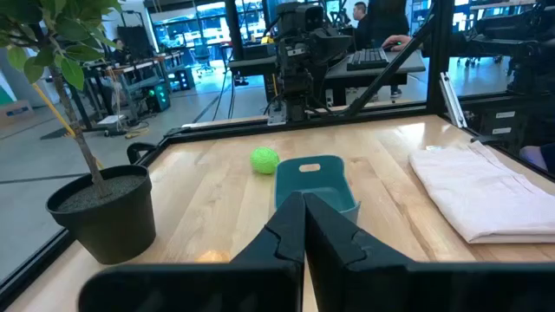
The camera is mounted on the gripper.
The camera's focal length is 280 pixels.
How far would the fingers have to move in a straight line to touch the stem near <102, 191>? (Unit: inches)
Roughly 14 inches.
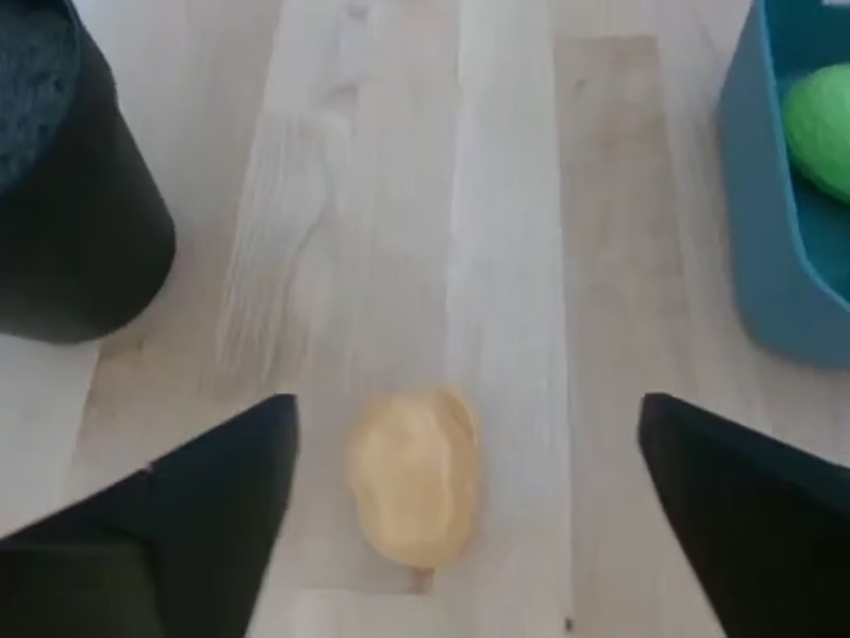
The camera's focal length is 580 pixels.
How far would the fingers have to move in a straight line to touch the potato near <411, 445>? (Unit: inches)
Roughly 3 inches.
